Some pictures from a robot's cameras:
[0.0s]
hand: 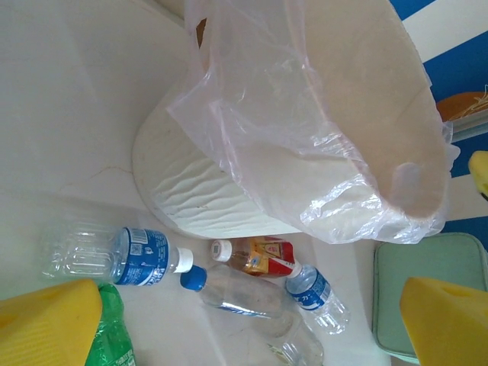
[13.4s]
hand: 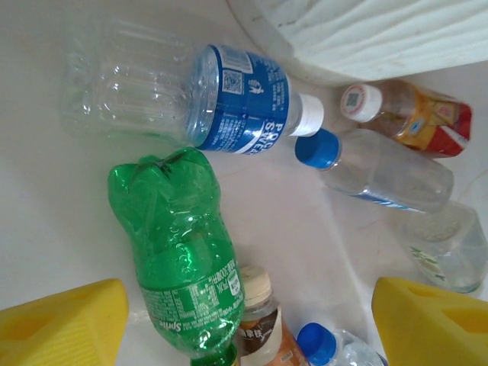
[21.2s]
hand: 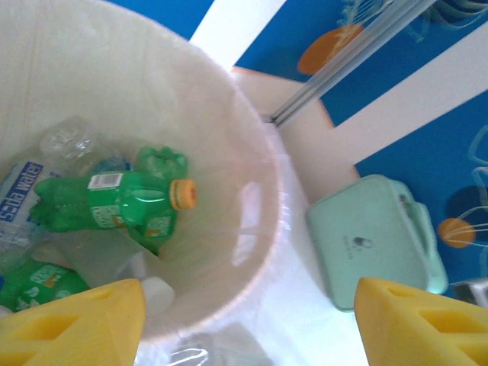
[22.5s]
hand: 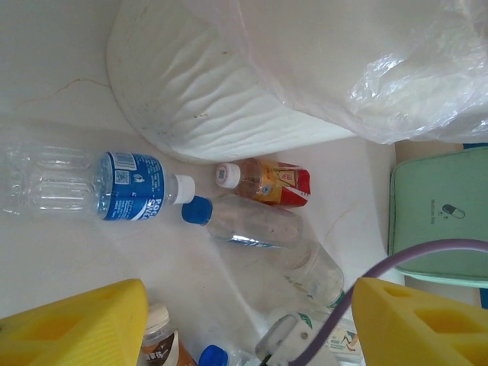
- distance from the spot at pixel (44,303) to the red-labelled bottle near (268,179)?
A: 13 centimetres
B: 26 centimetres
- B: 26 centimetres
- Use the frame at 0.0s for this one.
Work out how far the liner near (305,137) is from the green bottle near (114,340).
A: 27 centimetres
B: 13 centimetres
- A: 27 centimetres
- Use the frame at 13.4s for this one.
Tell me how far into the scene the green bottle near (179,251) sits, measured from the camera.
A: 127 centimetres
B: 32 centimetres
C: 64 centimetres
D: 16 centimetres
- D: 16 centimetres
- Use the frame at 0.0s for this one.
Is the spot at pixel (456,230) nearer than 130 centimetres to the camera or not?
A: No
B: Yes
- B: Yes
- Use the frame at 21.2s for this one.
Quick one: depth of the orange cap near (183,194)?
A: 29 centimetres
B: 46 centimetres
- A: 29 centimetres
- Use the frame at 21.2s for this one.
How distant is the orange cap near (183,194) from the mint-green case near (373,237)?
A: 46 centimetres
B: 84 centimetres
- A: 46 centimetres
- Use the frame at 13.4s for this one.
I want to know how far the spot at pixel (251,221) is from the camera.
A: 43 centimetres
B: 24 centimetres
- B: 24 centimetres
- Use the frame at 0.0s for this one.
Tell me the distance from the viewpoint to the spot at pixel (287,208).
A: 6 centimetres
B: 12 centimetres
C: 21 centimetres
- C: 21 centimetres
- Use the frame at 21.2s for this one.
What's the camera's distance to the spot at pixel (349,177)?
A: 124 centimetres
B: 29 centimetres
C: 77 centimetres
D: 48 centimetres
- C: 77 centimetres
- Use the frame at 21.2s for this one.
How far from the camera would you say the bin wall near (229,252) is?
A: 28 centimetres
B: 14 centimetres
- A: 28 centimetres
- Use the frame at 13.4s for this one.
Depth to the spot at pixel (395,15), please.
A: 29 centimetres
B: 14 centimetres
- B: 14 centimetres
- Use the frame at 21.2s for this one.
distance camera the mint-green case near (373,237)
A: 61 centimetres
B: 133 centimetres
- A: 61 centimetres
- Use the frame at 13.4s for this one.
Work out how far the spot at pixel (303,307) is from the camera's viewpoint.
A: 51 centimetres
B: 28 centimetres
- B: 28 centimetres
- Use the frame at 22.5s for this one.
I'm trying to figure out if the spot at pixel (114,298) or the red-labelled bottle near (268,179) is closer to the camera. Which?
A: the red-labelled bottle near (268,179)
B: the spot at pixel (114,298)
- B: the spot at pixel (114,298)
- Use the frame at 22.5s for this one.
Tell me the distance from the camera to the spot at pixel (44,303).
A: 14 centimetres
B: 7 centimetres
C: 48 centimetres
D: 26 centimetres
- D: 26 centimetres
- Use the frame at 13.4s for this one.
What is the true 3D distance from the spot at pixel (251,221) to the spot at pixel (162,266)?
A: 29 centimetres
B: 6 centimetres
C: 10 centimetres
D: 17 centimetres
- C: 10 centimetres
